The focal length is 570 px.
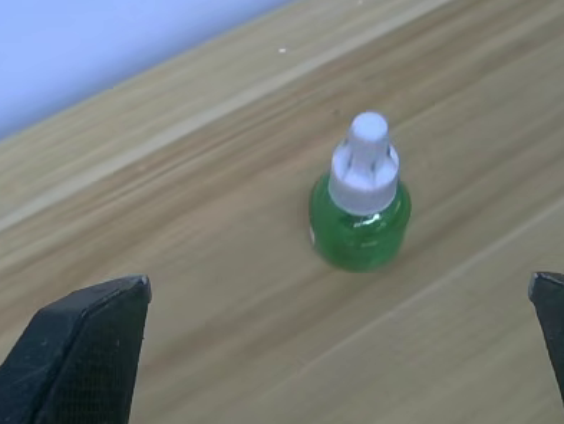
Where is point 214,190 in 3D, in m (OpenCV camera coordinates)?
(-0.035, -0.011, 0.291)

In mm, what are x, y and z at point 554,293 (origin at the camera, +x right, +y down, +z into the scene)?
(46, 14, 93)

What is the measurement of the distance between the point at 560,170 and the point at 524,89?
0.182 feet

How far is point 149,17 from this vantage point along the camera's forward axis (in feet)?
1.062

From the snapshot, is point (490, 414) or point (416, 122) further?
point (416, 122)

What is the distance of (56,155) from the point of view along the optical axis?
30.6cm

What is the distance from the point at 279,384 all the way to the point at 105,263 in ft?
0.342

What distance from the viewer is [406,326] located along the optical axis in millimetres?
239

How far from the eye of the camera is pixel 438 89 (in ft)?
1.044

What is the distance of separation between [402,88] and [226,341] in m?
0.175

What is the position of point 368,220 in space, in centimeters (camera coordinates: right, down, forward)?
(3.5, 0.4, 22.9)

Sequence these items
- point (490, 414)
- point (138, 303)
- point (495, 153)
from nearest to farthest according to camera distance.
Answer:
1. point (138, 303)
2. point (490, 414)
3. point (495, 153)

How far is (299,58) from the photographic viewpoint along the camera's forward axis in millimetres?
337

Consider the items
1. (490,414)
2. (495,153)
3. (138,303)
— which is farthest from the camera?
(495,153)

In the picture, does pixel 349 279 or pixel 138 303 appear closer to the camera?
pixel 138 303

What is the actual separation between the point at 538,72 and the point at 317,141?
13.4 centimetres

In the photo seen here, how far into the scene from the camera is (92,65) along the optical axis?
0.327 meters

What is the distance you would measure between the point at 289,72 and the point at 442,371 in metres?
0.190

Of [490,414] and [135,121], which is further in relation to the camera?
[135,121]

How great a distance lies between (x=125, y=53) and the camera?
33.3 centimetres

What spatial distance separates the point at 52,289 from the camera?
26.5 cm

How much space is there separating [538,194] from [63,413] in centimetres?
26.3

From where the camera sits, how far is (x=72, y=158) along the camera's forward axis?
304 mm
